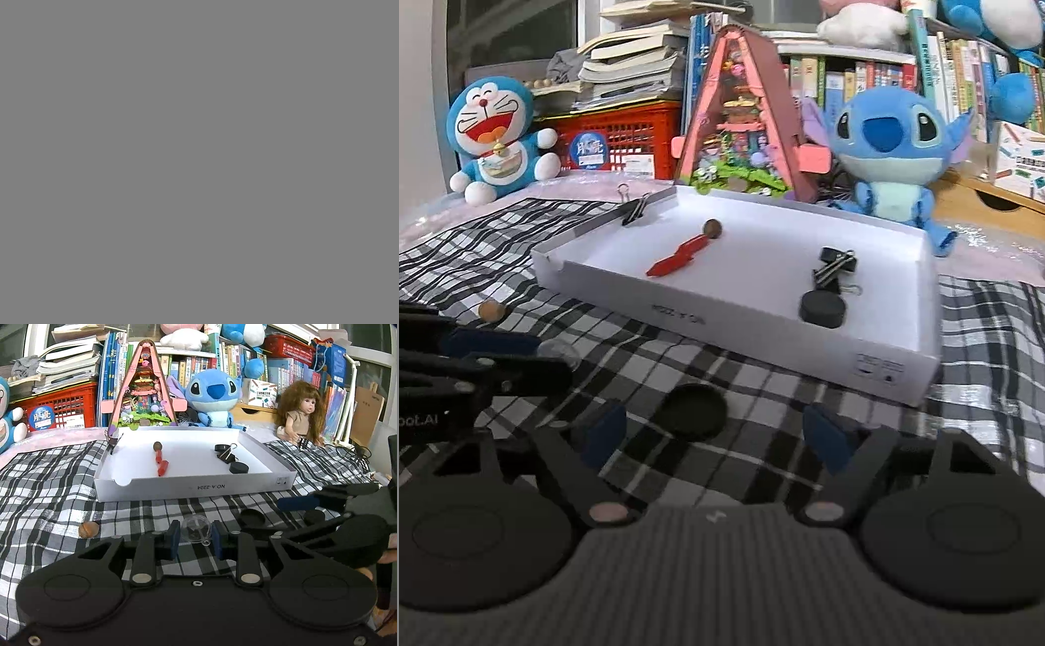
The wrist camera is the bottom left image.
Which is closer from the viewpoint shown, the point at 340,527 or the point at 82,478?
the point at 340,527

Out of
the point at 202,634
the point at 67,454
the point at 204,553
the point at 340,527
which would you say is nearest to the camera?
the point at 202,634

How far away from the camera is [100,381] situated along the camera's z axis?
0.428 meters

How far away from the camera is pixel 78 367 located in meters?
0.355

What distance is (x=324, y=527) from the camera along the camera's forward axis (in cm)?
11.5

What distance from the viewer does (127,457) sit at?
1.042ft

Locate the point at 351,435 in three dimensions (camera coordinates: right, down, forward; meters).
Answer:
(0.747, -0.215, 0.646)

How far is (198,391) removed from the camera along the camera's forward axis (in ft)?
1.432

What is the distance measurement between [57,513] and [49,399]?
428mm

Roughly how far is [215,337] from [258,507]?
1.835 ft

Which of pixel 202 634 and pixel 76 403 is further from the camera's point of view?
pixel 76 403

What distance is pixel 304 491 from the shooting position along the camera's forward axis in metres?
0.295

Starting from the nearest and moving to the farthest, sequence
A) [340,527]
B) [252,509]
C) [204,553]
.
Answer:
[340,527], [204,553], [252,509]

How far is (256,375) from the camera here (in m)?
0.543

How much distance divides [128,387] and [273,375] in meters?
0.533

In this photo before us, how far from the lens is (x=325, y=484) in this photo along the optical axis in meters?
0.325

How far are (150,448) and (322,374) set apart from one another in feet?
2.645

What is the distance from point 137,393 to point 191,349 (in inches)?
9.98

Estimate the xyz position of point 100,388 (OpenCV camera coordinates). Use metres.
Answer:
(-0.281, -0.266, 0.439)

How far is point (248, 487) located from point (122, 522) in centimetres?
17.5

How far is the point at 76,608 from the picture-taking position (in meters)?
0.037

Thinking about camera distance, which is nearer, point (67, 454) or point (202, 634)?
point (202, 634)

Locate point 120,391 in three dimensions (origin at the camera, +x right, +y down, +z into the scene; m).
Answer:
(-0.180, -0.209, 0.372)
